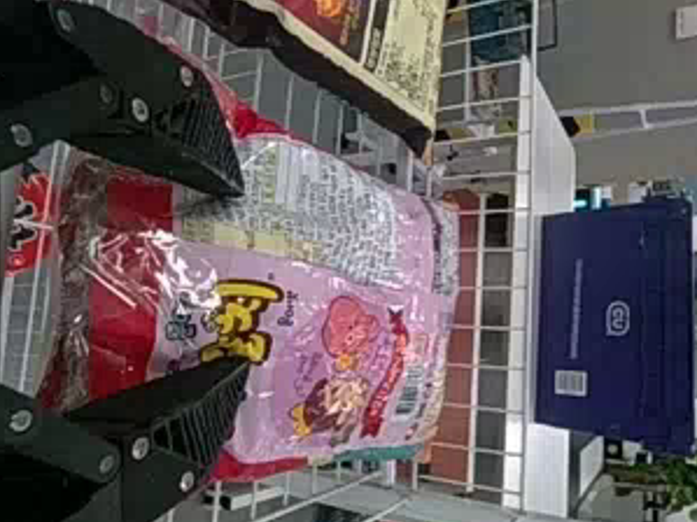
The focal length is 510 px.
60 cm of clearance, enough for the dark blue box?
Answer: Yep
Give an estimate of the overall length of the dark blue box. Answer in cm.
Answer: 49.7 cm
